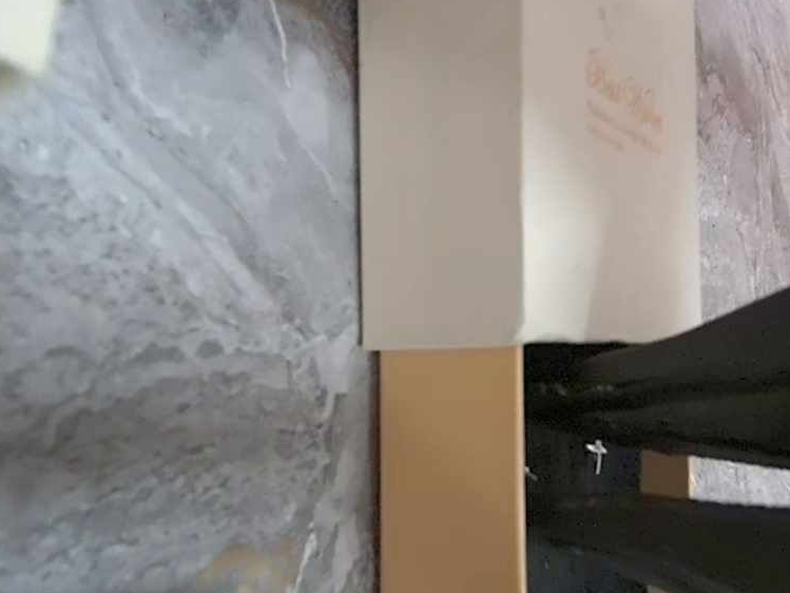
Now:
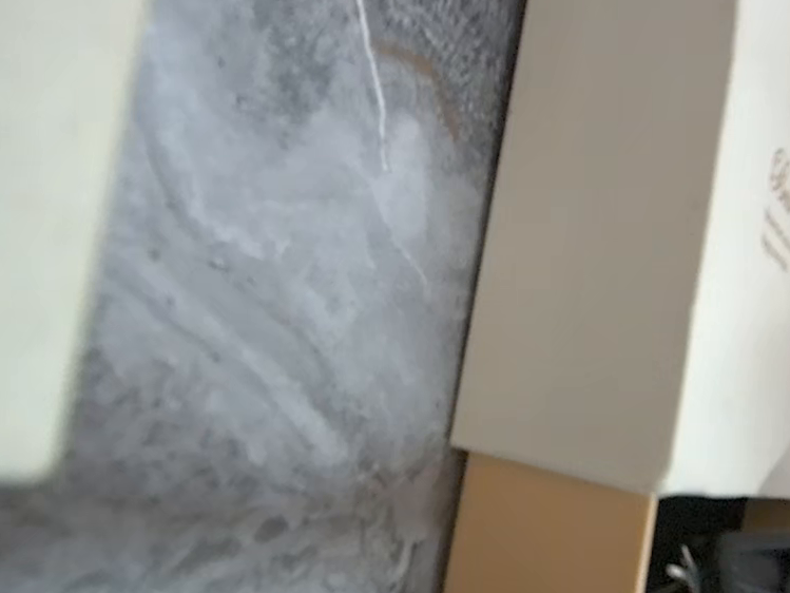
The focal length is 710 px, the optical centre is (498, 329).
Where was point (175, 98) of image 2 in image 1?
[116, 7]
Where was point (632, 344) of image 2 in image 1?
[493, 202]
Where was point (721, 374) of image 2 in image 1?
[572, 229]
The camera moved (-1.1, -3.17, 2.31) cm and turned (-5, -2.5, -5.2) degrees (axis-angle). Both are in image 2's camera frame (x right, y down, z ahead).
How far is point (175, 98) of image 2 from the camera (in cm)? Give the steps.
In image 1: (116, 7)
Lens distortion: small, but non-square pixels can throw off triangulation
Depth by eye ≈ 7.0 cm
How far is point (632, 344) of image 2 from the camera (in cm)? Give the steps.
In image 1: (493, 202)
Lens distortion: small, but non-square pixels can throw off triangulation
Depth by eye ≈ 9.3 cm
